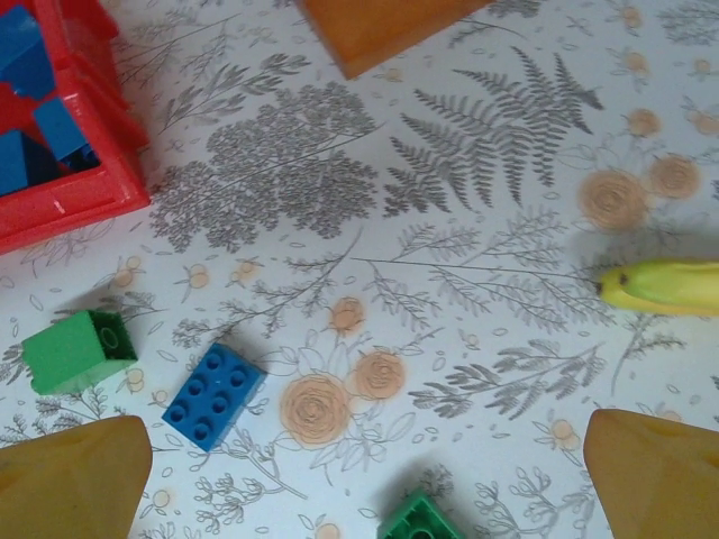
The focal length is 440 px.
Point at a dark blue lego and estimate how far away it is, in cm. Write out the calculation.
Position in the image: (210, 401)
Edge pixels: (186, 436), (241, 358)
Apparent size = sqrt((241 - 186)^2 + (436 - 358)^2) = 95 px
Physical size ≈ 4.9 cm
Distance from the camera = focal length * physical size / apparent size = 440 * 4.9 / 95 = 22.7 cm
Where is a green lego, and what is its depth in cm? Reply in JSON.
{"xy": [83, 348], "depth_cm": 22.8}
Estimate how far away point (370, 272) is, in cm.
26.3
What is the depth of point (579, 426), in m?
0.239
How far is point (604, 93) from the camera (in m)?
0.280
